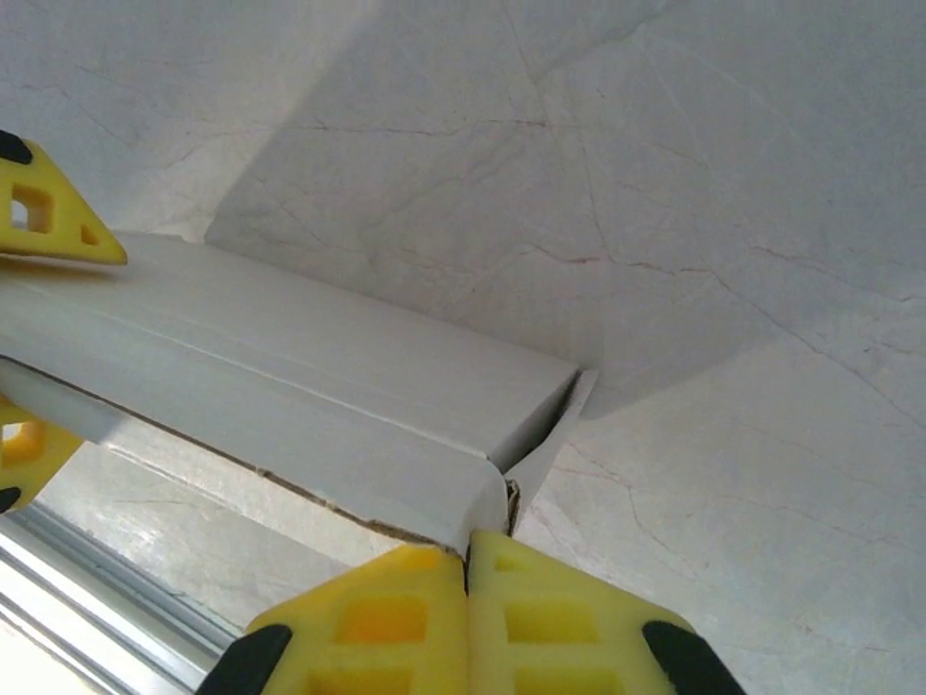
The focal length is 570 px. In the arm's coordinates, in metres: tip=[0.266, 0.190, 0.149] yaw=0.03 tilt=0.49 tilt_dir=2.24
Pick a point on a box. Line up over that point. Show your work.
Box: at (362, 426)
Spot straight below the gripper: (571, 413)
Gap right in the picture ≈ -0.021 m
Gap up in the picture ≈ 0.021 m (measured in the arm's xy plane; from this camera angle, the point appears below the landing spot)
Picture right, in the arm's axes = (cos(yaw), sin(yaw)) = (cos(0.03), sin(0.03)) = (1.000, 0.030)
Picture up, in the arm's axes = (-sin(yaw), cos(yaw)) = (-0.030, 1.000)
Move = gap right × picture right + gap up × picture up = -0.021 × (1.000, 0.030) + 0.021 × (-0.030, 1.000) = (-0.022, 0.020) m
Target = tip + move = (0.266, 0.190) + (-0.022, 0.020) = (0.244, 0.210) m
Length of the move = √((-0.022)² + 0.020²) = 0.030 m
Lined up to begin with (within 0.02 m)? 0.030 ≥ 0.02, so no
